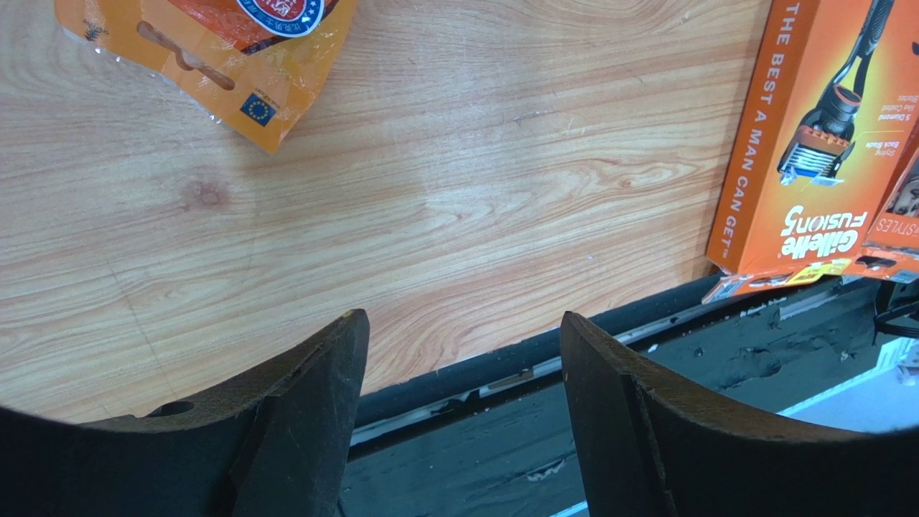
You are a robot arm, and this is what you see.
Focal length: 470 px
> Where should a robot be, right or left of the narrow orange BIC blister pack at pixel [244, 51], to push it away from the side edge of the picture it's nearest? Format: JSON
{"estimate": "left"}
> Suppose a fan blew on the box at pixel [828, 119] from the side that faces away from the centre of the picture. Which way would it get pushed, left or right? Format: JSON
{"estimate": "left"}
